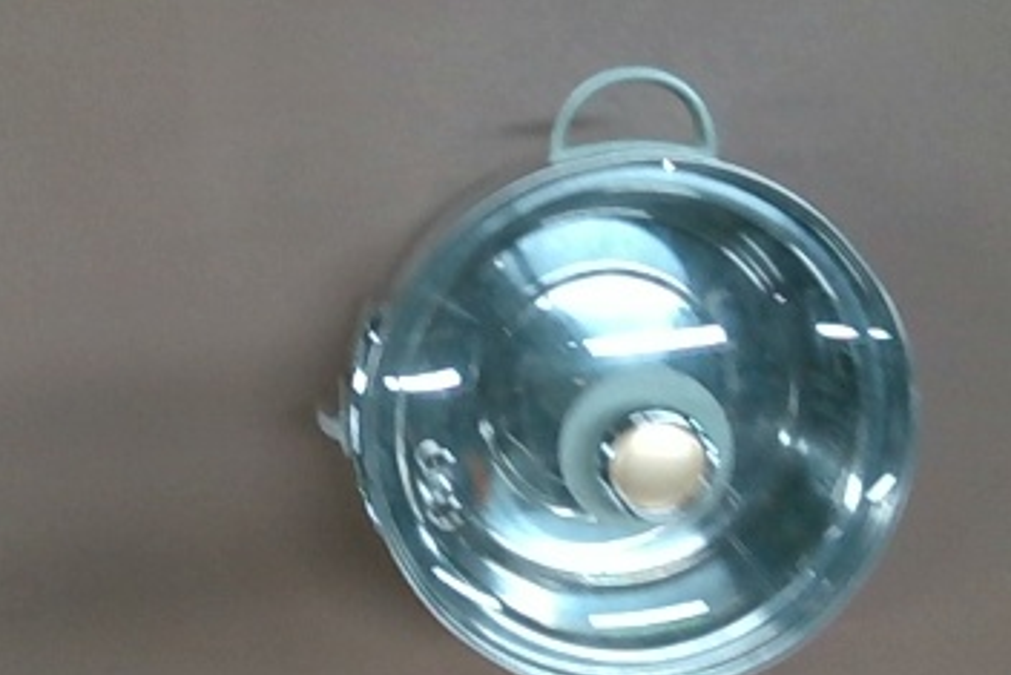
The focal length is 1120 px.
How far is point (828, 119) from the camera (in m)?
0.59
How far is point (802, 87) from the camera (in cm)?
58.4
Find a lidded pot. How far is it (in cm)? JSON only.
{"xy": [633, 455], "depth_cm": 43.1}
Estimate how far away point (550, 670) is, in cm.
50.3
